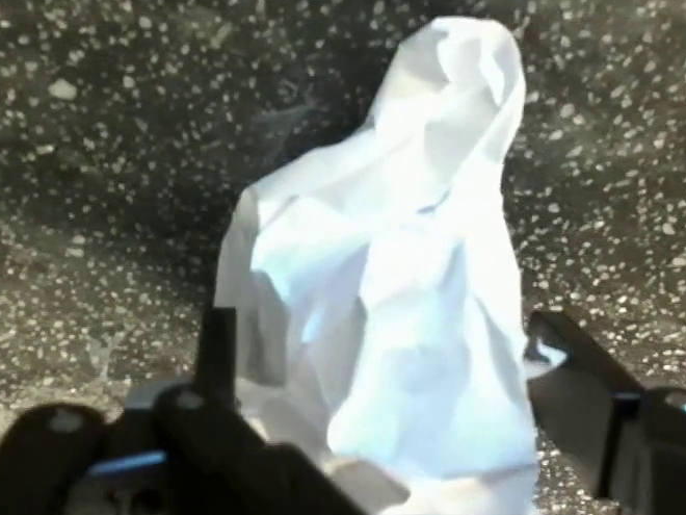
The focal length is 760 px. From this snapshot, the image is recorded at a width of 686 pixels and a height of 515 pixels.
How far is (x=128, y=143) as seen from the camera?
0.162 metres

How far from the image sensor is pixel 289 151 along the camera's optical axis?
167 millimetres

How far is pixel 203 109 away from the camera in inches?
6.22

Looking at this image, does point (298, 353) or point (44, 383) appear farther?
point (44, 383)

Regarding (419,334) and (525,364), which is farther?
(525,364)

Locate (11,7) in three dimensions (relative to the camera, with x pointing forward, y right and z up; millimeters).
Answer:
(140, -64, 48)

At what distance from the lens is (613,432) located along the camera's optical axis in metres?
0.135

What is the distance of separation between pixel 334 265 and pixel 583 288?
8.2 cm

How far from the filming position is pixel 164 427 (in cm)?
11.4

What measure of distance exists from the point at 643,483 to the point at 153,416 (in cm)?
6.9

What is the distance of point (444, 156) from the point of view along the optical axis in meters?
0.151

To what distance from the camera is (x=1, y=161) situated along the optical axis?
16.4 cm

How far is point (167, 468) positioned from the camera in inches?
4.40

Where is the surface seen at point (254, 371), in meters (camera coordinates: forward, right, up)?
(0.153, -0.018, -0.023)

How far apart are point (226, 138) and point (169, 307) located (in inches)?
2.22

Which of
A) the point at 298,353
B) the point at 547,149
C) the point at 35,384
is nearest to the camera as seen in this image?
the point at 298,353

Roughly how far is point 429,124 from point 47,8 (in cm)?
7.8

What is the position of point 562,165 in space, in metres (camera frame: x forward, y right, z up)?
(0.174, 0.047, 0.020)

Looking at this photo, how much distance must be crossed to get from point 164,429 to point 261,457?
0.88 inches

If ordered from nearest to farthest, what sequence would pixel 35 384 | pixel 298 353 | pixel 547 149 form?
1. pixel 298 353
2. pixel 547 149
3. pixel 35 384

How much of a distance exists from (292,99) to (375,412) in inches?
2.57

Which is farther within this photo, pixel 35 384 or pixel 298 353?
pixel 35 384

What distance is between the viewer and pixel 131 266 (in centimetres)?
18.8
